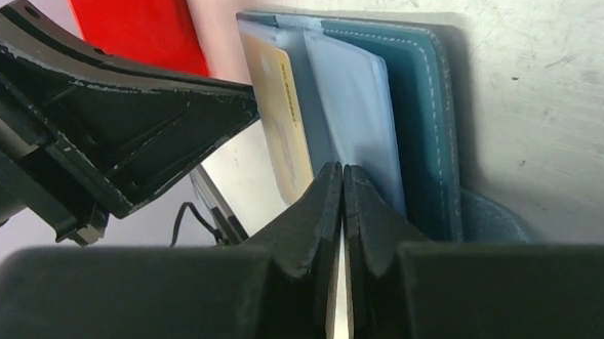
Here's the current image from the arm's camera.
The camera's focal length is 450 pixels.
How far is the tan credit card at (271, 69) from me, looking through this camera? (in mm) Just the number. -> 177
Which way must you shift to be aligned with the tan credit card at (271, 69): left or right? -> left
